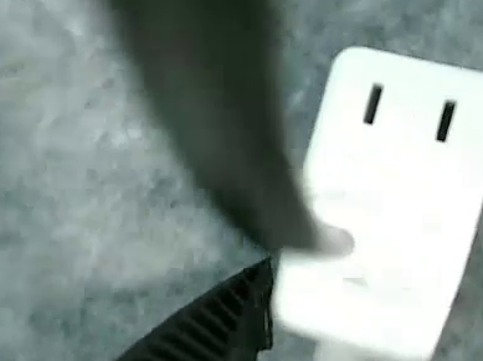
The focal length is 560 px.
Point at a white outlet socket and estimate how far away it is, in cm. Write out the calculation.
Position in the image: (409, 207)
Opposite edges: (348, 346), (427, 60)
Apparent size = sqrt((427 - 348)^2 + (346 - 60)^2) = 297 px
Actual size ≈ 5.3 cm
Distance = focal length * actual size / apparent size = 560 * 5.3 / 297 = 10.0 cm
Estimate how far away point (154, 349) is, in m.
0.096
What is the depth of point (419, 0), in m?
0.103
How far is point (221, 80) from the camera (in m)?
0.109
